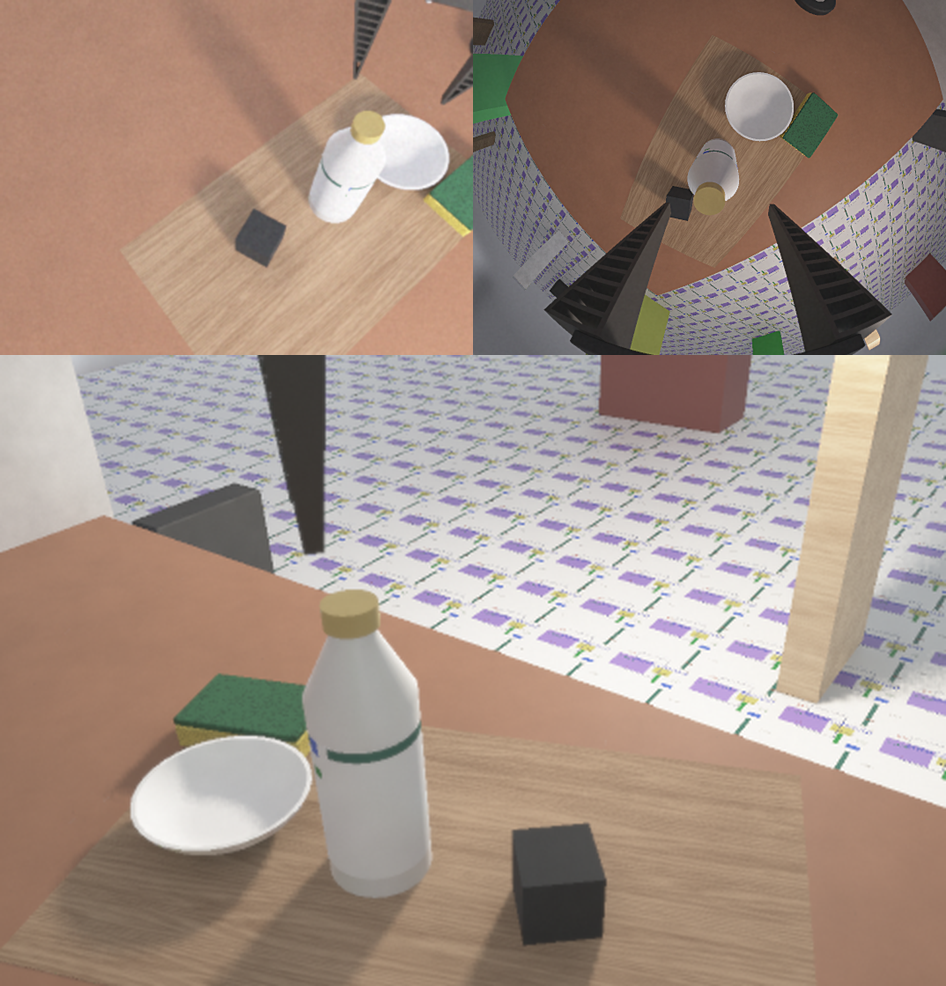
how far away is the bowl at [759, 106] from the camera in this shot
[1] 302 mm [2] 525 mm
[1]
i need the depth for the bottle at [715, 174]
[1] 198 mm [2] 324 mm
[1]
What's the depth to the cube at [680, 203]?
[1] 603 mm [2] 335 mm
[2]
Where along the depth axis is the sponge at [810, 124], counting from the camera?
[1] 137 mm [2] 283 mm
[2]
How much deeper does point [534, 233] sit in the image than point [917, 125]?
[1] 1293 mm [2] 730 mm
[1]
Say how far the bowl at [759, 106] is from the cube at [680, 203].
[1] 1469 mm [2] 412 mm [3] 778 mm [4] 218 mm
[4]
